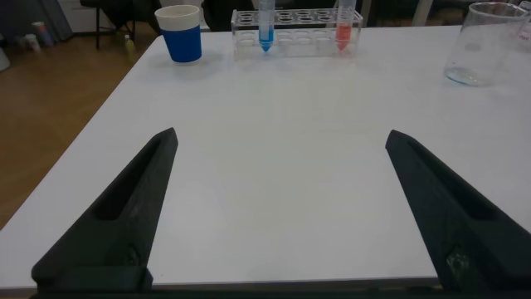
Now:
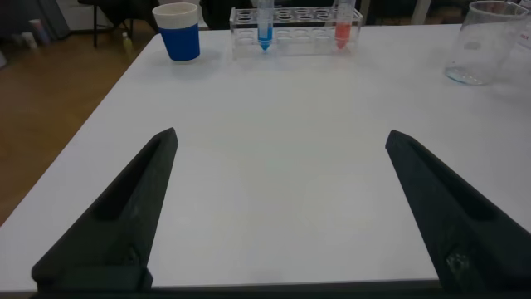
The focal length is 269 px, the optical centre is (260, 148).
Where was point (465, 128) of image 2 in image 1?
[465, 128]
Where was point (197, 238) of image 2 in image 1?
[198, 237]
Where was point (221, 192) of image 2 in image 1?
[222, 191]
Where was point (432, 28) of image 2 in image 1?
[433, 30]
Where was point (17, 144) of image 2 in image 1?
[19, 146]
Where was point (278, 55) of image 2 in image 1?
[279, 56]
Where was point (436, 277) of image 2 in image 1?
[435, 276]
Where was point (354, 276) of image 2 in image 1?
[354, 274]
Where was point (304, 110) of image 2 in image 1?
[304, 111]
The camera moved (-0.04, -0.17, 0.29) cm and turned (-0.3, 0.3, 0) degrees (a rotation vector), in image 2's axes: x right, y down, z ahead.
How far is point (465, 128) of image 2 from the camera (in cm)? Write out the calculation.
In image 1: (465, 128)
Lens distortion: small
Corrected for the turn = (465, 128) rotated by (0.3, -0.3, 0) degrees = (463, 127)
Disparity in x = 463 - 465 = -2 px, too small to triangulate
Depth ≈ 35.1 cm
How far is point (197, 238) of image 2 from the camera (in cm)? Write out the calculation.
In image 1: (198, 237)
Lens distortion: small
Corrected for the turn = (198, 237) rotated by (0.3, -0.3, 0) degrees = (197, 236)
Disparity in y = 236 - 238 = -2 px, too small to triangulate
Depth ≈ 24.4 cm
